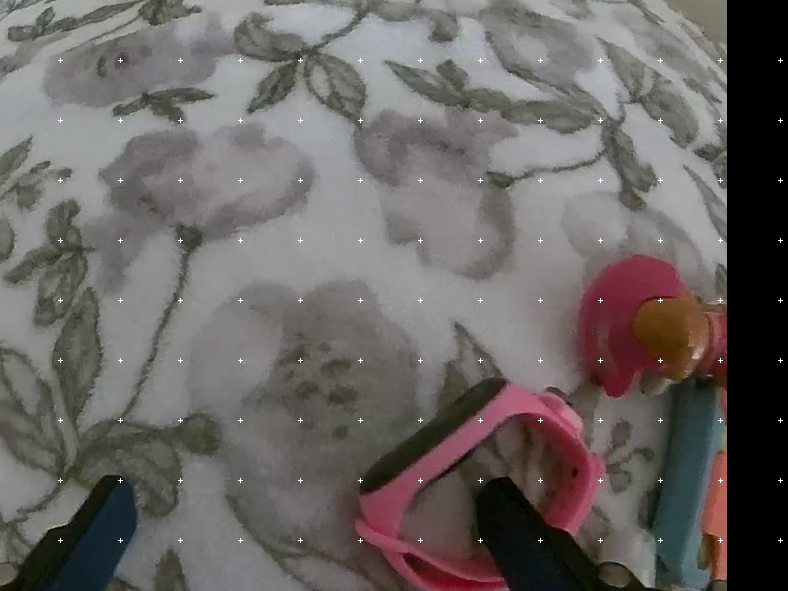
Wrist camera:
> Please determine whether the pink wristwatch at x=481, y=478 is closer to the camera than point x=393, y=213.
Yes
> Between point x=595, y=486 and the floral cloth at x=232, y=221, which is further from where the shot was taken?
The floral cloth at x=232, y=221
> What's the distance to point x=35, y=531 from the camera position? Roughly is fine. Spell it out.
Four inches
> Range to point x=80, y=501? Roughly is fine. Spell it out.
Four inches
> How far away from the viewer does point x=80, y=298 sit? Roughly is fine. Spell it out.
Five inches
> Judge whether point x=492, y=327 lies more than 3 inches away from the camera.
Yes
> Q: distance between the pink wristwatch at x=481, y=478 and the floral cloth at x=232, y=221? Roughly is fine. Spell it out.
Four inches
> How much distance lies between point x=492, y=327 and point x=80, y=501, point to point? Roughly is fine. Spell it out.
Five inches
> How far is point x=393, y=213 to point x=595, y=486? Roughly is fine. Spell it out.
Four inches
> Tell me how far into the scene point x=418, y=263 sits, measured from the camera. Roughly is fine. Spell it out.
Five inches
